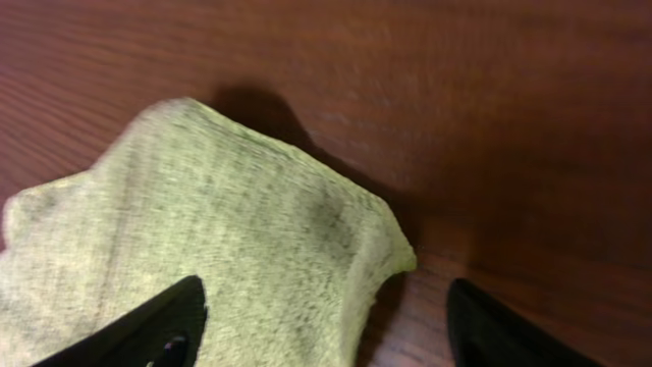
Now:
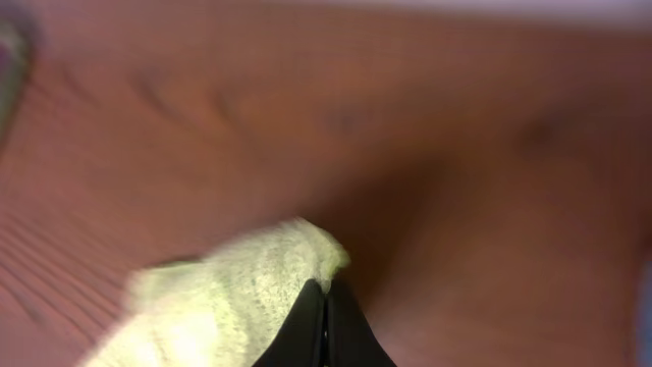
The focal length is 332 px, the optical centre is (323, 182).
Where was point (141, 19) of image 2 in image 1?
out of view
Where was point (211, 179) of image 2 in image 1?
[129, 14]
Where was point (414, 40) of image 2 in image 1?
out of view
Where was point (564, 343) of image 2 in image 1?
out of view
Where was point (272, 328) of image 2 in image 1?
[216, 255]
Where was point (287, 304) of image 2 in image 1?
[238, 214]
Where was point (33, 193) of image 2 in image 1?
out of view
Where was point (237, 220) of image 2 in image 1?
[165, 77]
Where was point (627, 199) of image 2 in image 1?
out of view
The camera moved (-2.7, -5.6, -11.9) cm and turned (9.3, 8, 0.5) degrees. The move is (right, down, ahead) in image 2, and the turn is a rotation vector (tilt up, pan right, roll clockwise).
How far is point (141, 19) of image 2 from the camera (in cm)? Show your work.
In image 1: out of view, so can't triangulate
Depth ~ 33.3 cm
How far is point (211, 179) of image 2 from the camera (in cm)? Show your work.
In image 1: (129, 14)
Lens distortion: small
Corrected for the turn = (129, 14) rotated by (-9.3, -8, -0.5) degrees = (76, 67)
Shift in x = 76 - 211 = -135 px
Pixels from centre = 76 - 323 = -247 px
Depth = (focal length * move right - pixels from centre * move ahead) / shift = (332 * (-2.7) - (-247) * (-11.9)) / (-135) = (-896.4 - 2939.3) / (-135) = -3835.7 / (-135) = 28.4 cm
